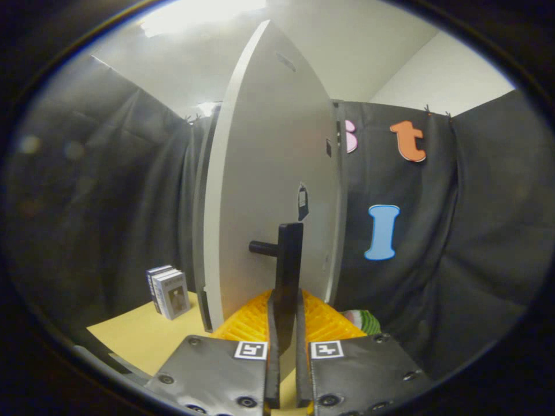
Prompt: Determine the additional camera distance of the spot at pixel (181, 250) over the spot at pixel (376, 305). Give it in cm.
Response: I'd say 21.3 centimeters.

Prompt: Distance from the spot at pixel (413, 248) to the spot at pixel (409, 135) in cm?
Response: Just about 65.5 centimeters.

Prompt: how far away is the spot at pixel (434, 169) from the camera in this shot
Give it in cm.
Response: 67.6 centimeters or so.

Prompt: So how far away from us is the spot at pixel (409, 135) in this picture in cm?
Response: I'd say 72.0 centimeters.

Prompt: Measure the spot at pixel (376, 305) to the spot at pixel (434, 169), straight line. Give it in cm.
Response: Roughly 89.1 centimeters in a straight line.

